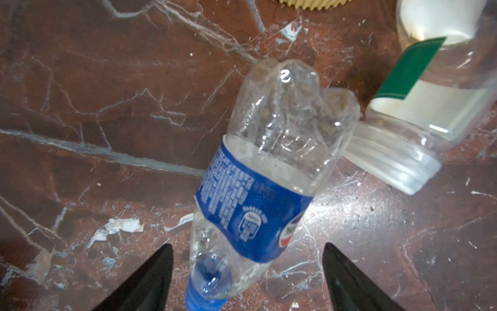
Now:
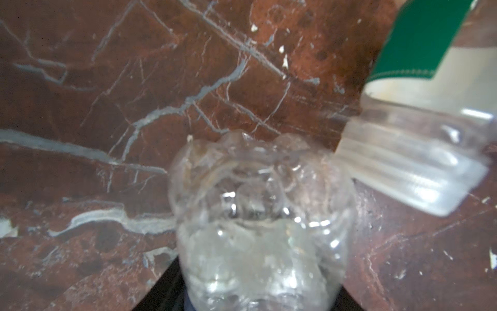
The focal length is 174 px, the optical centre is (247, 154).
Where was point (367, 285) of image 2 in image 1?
[404, 269]
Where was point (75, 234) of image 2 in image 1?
[182, 229]
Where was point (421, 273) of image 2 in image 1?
[449, 259]
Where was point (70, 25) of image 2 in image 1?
[189, 88]
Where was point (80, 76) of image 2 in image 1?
[193, 121]
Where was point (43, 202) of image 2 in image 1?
[162, 206]
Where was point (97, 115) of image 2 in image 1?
[203, 146]
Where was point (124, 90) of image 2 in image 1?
[222, 128]
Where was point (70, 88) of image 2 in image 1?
[186, 129]
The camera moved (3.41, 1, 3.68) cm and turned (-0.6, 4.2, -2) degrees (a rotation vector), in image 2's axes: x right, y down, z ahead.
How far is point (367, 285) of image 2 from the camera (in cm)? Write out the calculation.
Match in image 1: (404, 269)
Lens distortion: small, but non-square pixels can throw off triangulation
Depth ≈ 10.8 cm
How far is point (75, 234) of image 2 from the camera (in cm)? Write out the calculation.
Match in image 1: (182, 229)
Lens distortion: small, but non-square pixels can throw off triangulation
Depth ≈ 10.0 cm
